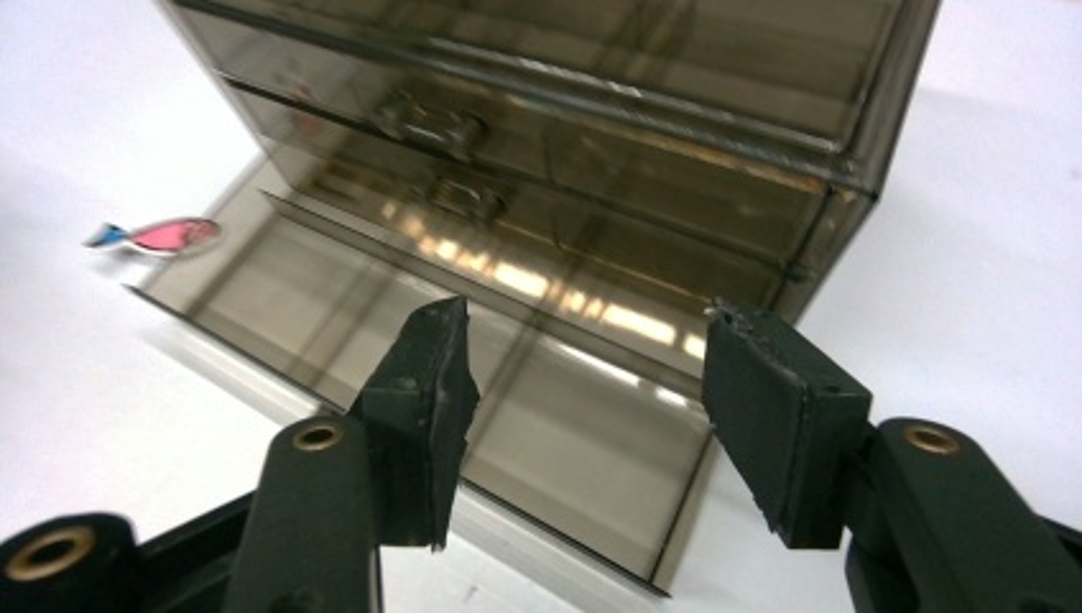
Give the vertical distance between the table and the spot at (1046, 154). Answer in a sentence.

Its height is 0.0in.

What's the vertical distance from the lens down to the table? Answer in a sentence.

It's 7.7in up.

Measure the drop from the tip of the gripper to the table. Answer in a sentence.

The tips are 3.7in up.

